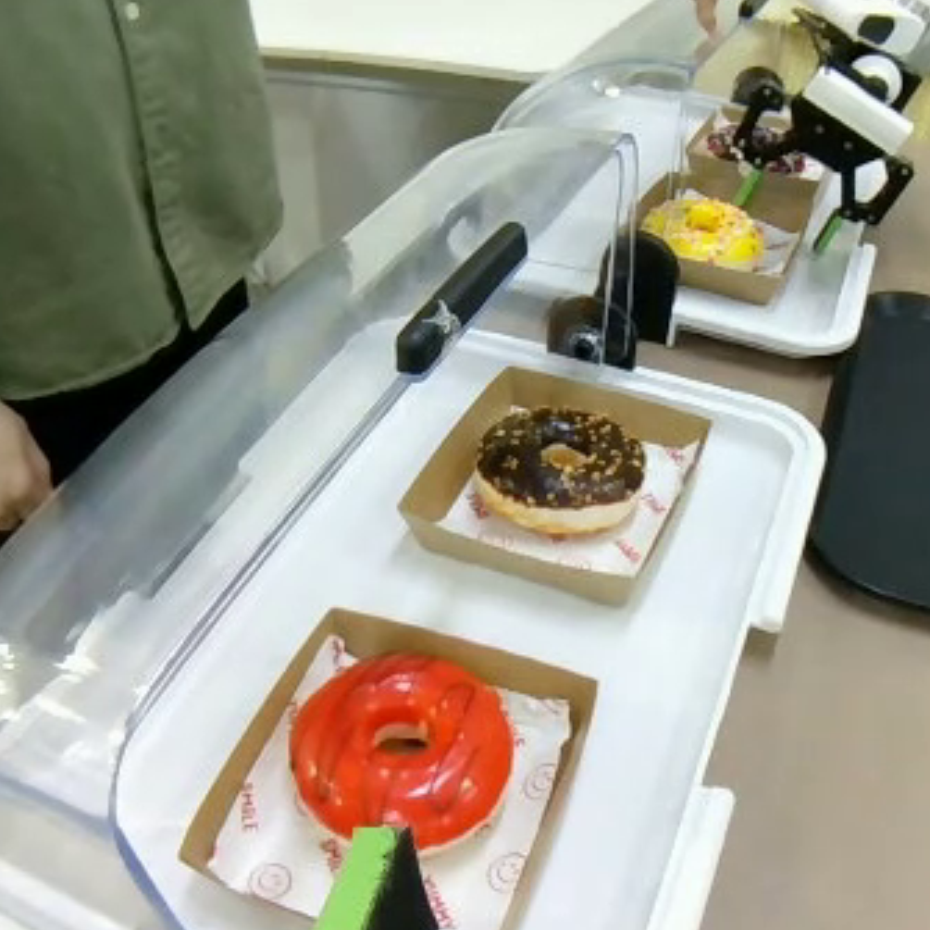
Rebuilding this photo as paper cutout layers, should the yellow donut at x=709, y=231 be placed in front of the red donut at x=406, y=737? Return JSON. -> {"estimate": "no"}
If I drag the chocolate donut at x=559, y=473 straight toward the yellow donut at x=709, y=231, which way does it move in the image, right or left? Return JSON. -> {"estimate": "right"}
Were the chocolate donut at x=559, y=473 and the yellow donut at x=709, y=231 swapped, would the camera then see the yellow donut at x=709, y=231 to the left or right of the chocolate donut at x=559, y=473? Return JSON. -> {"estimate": "left"}
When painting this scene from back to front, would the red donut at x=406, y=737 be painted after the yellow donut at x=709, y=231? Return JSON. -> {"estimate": "yes"}
